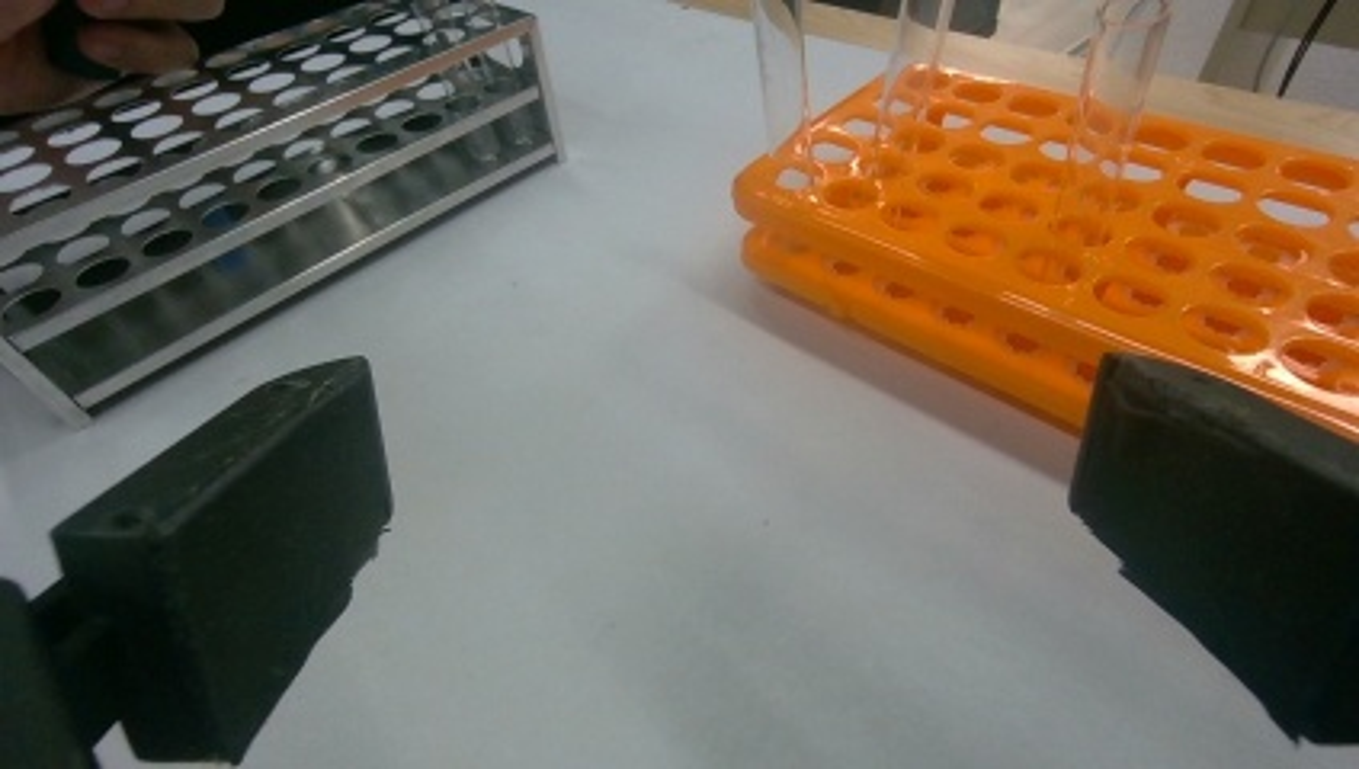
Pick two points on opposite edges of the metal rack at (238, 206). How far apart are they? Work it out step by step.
Actual size ~ 10.6 cm
Edges: (198, 68), (316, 281)
Apparent size = sqrt((316 - 198)**2 + (281 - 68)**2) = 244 px
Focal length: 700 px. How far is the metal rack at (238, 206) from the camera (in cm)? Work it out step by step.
Distance from the camera = focal length * actual size / apparent size = 700 * 10.6 / 244 = 30.4 cm
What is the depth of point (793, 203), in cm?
23.9
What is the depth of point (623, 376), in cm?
25.5
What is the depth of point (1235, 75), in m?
1.24
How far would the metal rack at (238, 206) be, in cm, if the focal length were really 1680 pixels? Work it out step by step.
Distance from the camera = focal length * actual size / apparent size = 1680 * 10.6 / 244 = 73.0 cm
